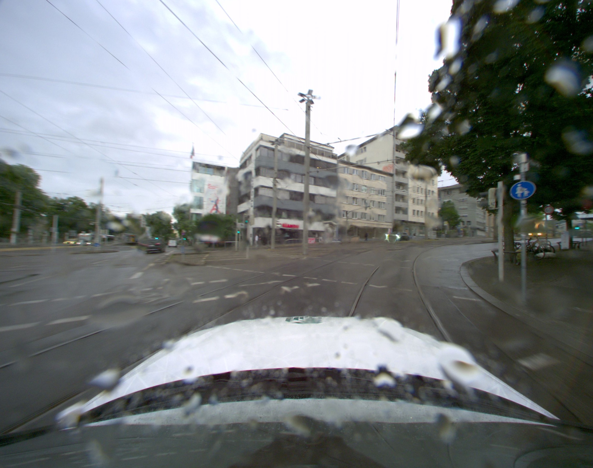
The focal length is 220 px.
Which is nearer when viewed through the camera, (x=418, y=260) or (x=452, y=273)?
(x=452, y=273)

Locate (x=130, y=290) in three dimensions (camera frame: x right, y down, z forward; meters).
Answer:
(-4.80, 1.60, 6.26)

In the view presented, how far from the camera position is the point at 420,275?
802cm

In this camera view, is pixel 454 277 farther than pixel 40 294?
Yes

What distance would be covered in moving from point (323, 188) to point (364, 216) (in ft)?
48.0

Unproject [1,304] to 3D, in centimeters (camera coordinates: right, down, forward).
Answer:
(-710, 167, 526)

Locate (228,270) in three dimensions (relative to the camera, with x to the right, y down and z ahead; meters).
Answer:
(-3.04, 1.58, 9.40)

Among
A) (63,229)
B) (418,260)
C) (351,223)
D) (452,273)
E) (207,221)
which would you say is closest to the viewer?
(452,273)

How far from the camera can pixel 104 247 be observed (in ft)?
80.2

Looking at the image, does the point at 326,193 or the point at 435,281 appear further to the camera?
the point at 326,193

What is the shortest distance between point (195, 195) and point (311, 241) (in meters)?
23.6

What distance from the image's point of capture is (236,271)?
358 inches

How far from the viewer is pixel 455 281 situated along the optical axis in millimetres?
7237

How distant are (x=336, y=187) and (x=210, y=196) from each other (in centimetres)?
2389

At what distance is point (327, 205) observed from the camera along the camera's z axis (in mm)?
39891

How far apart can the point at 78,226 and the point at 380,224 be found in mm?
89419

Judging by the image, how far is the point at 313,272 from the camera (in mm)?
8808

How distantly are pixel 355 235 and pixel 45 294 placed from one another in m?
42.0

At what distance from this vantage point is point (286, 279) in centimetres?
749

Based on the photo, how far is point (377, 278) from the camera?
299 inches

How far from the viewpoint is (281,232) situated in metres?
36.9

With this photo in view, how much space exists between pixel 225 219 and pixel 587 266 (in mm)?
35552

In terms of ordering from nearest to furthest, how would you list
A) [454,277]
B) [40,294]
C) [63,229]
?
[40,294], [454,277], [63,229]
